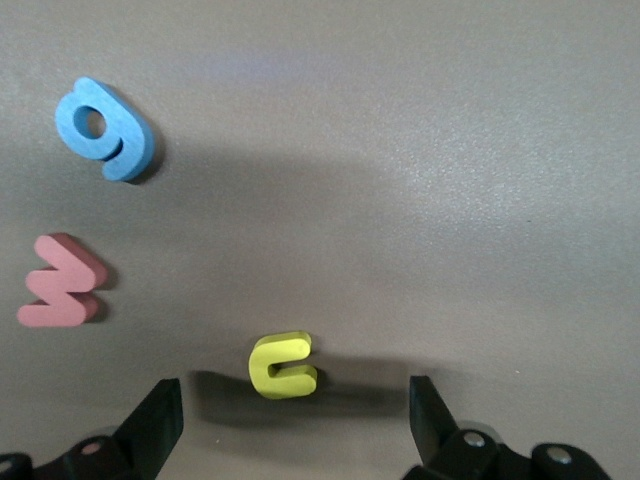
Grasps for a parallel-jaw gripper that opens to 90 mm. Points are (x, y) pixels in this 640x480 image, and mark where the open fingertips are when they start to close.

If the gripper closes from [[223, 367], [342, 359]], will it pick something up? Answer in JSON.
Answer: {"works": true}

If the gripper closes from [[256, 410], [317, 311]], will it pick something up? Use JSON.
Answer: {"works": true}

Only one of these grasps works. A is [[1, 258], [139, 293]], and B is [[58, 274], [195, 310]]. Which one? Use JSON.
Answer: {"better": "A", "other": "finger_hits_object"}

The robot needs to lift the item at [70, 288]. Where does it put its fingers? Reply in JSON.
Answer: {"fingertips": [[8, 264], [128, 305]]}

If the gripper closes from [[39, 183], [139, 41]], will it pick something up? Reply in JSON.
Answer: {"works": true}

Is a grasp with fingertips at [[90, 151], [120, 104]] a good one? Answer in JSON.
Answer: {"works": false, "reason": "too_narrow"}

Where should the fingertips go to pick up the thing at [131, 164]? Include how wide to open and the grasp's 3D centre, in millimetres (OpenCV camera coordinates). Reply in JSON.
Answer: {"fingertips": [[71, 182], [151, 82]], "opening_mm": 47, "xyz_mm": [-75, -38, 136]}

